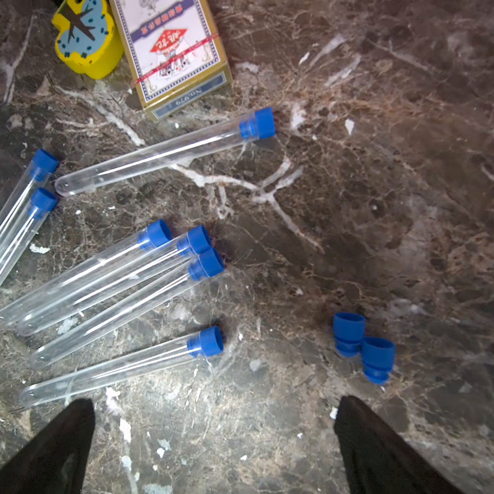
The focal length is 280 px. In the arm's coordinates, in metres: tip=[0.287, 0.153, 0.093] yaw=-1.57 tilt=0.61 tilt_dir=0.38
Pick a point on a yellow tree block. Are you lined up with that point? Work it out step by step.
Yellow tree block: pixel (89, 47)
Where the gripper would land, going straight down: (244, 353)
Gap right in the picture: about -0.107 m
Gap up in the picture: about 0.195 m
Picture right, in the arm's axes = (cos(yaw), sin(yaw)) = (cos(-1.57), sin(-1.57)) = (0.001, -1.000)
Picture up, in the arm's axes = (-sin(yaw), cos(yaw)) = (1.000, 0.001)
Move = gap right * picture right + gap up * picture up = -0.107 * (0.001, -1.000) + 0.195 * (1.000, 0.001) = (0.195, 0.107) m
New position = tip + move = (0.287, 0.153) + (0.195, 0.107) = (0.482, 0.260) m
Length of the move = sqrt(0.195^2 + 0.107^2) = 0.222 m
Lined up (within 0.02 m)? 0.222 >= 0.02, so no
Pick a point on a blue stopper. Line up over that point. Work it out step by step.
Blue stopper: pixel (347, 323)
Where the gripper would land, going straight down: (244, 353)
Gap right in the picture: about 0.057 m
Gap up in the picture: about 0.022 m
Picture right, in the arm's axes = (cos(yaw), sin(yaw)) = (cos(-1.57), sin(-1.57)) = (0.001, -1.000)
Picture up, in the arm's axes = (-sin(yaw), cos(yaw)) = (1.000, 0.001)
Move = gap right * picture right + gap up * picture up = 0.057 * (0.001, -1.000) + 0.022 * (1.000, 0.001) = (0.022, -0.057) m
New position = tip + move = (0.287, 0.153) + (0.022, -0.057) = (0.309, 0.096) m
Length of the move = sqrt(0.022^2 + (-0.057)^2) = 0.061 m
Already lined up (within 0.02 m)? 0.061 >= 0.02, so no
